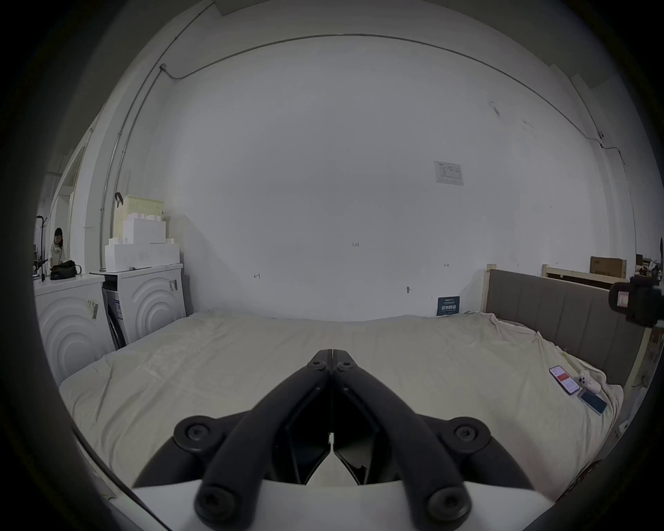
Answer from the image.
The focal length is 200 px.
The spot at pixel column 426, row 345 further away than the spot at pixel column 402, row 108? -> Nope.
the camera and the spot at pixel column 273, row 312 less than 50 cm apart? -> Nope.
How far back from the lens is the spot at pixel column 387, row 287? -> 118.2 cm.
